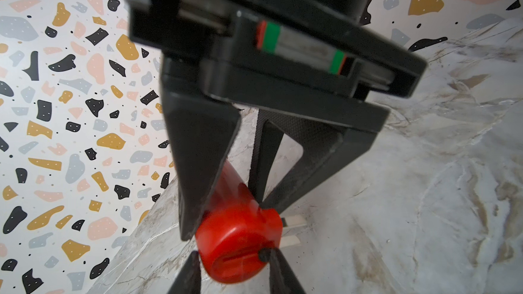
In your own frame, how far and which ways do you need to move to touch the silver rail located at (301, 46)? Report lengths in millimeters.
Answer:
right 17 / up 87 / back 7
